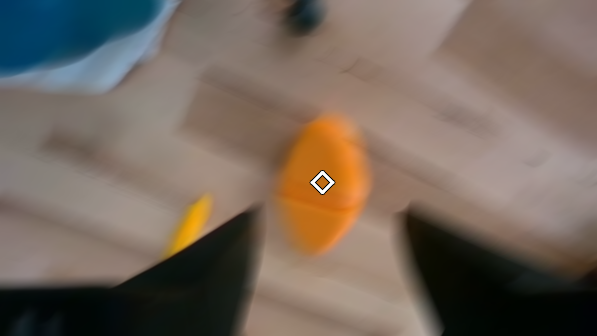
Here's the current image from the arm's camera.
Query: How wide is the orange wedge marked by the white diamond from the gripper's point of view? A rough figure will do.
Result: approximately 0.04 m
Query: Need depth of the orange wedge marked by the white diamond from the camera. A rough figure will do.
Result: approximately 0.15 m
